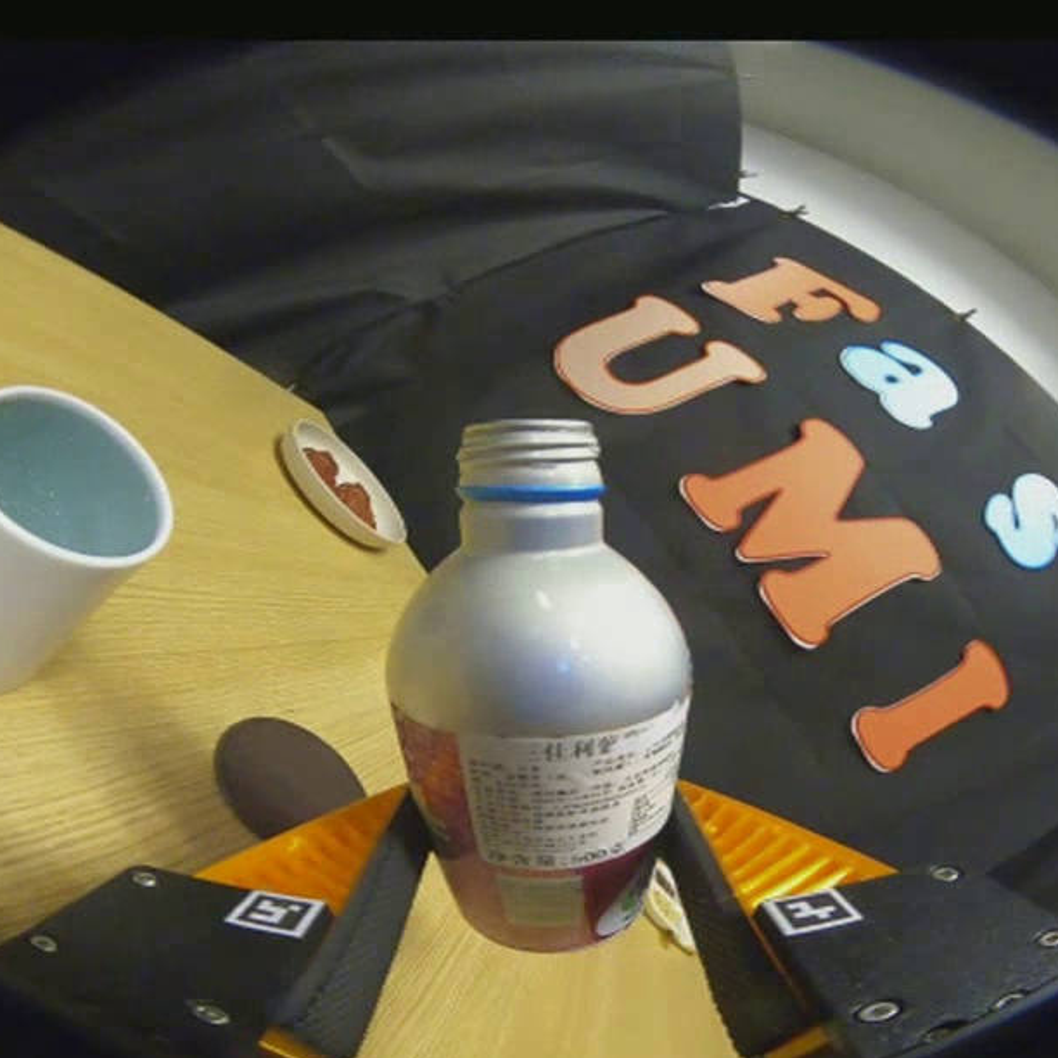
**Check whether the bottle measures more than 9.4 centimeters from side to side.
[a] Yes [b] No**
b

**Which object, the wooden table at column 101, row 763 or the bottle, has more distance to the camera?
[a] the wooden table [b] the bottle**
a

